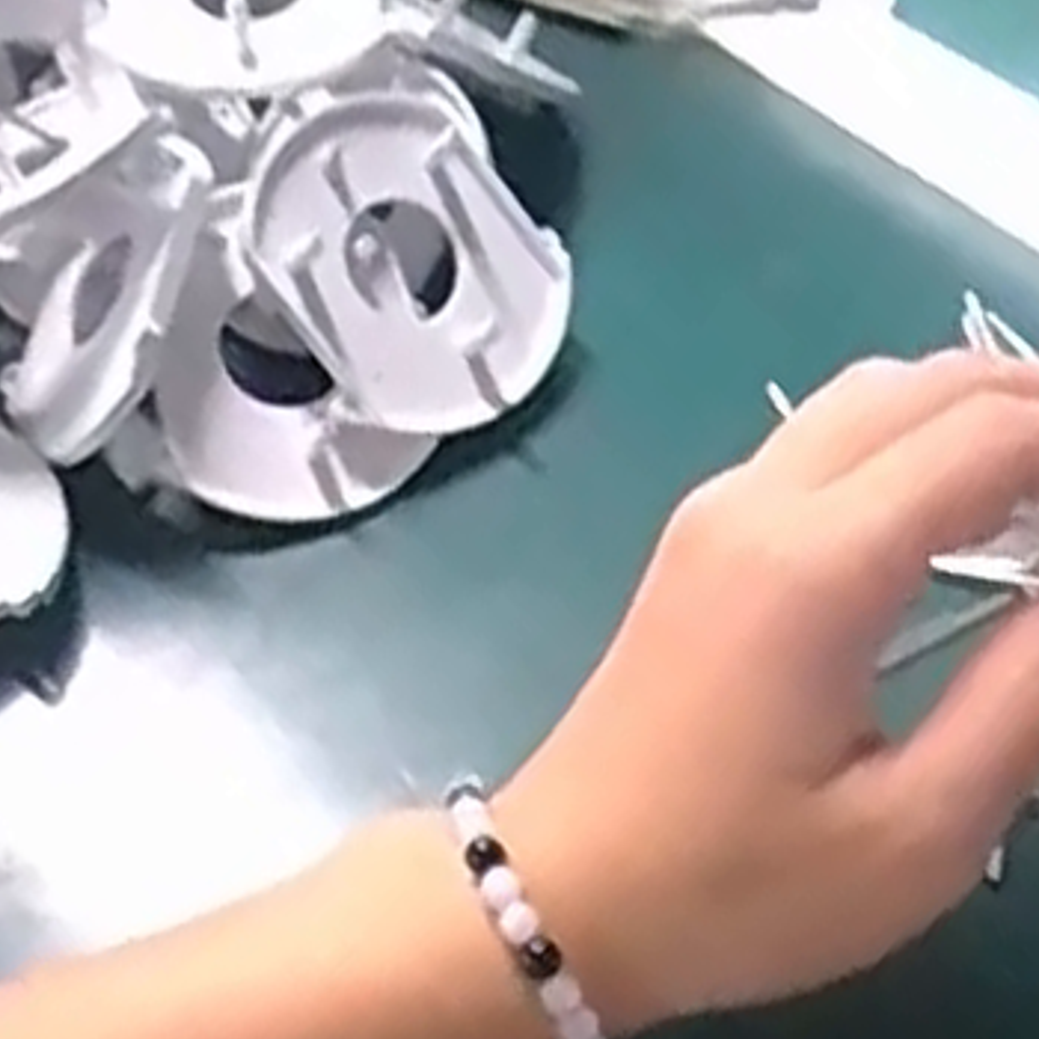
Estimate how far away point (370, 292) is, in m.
0.415
